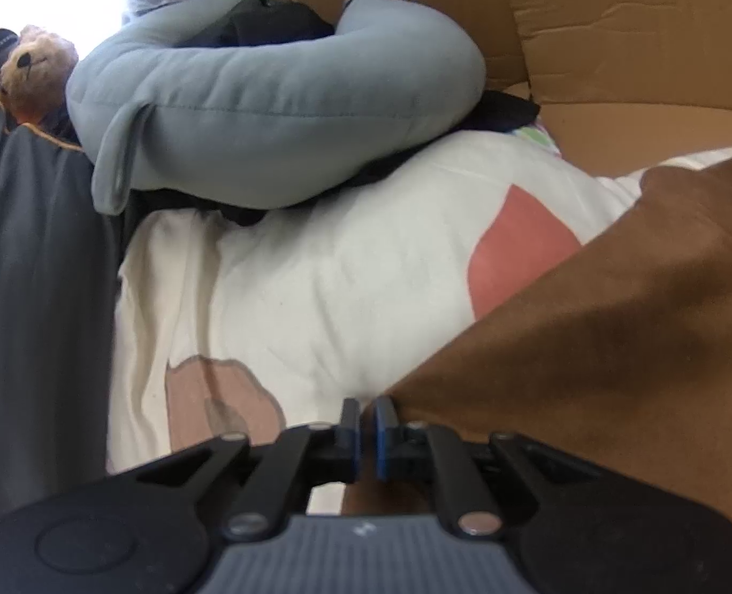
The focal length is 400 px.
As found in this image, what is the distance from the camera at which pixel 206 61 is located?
5.87 inches

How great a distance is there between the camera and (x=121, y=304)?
7.70 inches

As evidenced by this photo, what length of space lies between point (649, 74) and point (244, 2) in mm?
376

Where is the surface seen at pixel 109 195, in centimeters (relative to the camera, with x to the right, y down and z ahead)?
(-10.7, -4.3, 13.7)

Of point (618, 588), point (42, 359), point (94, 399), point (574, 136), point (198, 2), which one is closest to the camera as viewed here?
point (618, 588)

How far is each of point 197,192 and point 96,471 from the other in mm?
170

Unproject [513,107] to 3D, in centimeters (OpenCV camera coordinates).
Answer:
(11.4, -14.8, 26.6)

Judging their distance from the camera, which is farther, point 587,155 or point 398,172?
point 587,155

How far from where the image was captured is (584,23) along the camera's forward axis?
0.258 m

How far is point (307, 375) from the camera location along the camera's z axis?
0.161 metres

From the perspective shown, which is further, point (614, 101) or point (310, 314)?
point (614, 101)

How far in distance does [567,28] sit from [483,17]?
8.1 centimetres

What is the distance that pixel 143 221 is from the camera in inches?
8.75

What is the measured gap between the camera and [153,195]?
22.6 centimetres

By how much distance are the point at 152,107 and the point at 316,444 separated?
0.507 feet

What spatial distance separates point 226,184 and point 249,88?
4.8 centimetres

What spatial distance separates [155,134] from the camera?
0.479 feet

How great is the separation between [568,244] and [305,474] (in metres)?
0.143

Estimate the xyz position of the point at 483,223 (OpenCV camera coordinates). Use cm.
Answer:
(5.1, -3.2, 16.4)

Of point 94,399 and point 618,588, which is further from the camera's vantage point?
point 94,399

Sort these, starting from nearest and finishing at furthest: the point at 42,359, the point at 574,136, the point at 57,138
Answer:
1. the point at 42,359
2. the point at 57,138
3. the point at 574,136

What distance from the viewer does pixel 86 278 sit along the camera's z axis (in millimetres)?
182

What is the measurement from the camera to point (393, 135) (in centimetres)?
18.4
